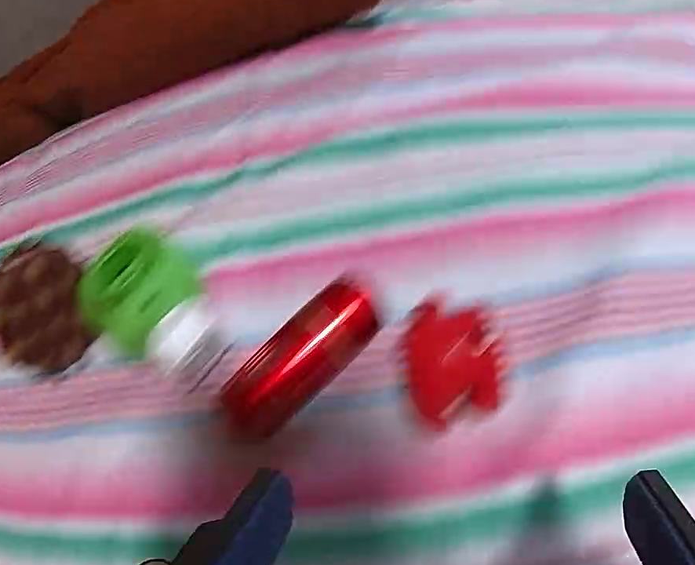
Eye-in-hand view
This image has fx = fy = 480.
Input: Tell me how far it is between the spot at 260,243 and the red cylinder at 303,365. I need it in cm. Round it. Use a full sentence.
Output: The spot at 260,243 and the red cylinder at 303,365 sit about 8 centimetres from each other.
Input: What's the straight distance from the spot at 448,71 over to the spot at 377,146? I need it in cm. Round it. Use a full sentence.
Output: The spot at 377,146 lies at a distance from the spot at 448,71 of about 7 centimetres.
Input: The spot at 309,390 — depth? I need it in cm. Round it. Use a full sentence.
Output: The distance between the lens and the spot at 309,390 is 16 centimetres.
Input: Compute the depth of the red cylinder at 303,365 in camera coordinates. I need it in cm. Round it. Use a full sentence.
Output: Along the camera's viewing axis, the red cylinder at 303,365 is 16 centimetres out.
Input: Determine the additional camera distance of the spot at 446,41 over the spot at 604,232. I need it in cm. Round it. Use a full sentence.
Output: Taking the spot at 604,232 as the reference, the spot at 446,41 is farther away by 10 centimetres.
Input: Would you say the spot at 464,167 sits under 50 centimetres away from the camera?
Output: Yep.
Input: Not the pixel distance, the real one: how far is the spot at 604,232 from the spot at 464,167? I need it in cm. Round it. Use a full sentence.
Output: As the crow flies, the spot at 604,232 to the spot at 464,167 is 7 centimetres.
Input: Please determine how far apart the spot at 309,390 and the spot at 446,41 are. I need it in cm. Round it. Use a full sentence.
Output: The real-world distance between the spot at 309,390 and the spot at 446,41 is approximately 24 centimetres.
